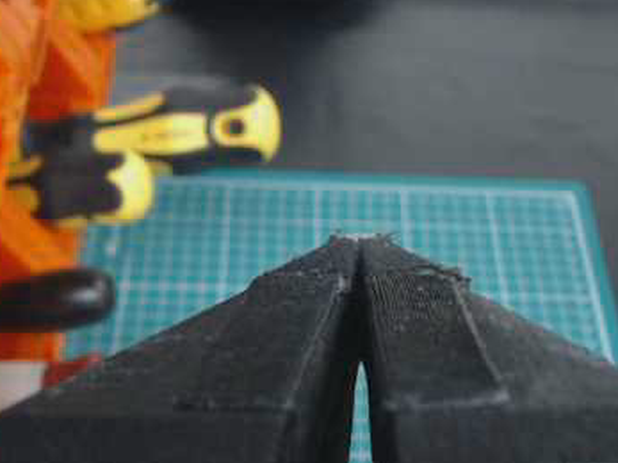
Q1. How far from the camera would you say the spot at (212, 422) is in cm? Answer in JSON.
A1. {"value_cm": 7.8}

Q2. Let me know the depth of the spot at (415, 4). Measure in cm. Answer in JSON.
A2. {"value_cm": 78.9}

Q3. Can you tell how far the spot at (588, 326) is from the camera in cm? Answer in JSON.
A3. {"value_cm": 59.5}

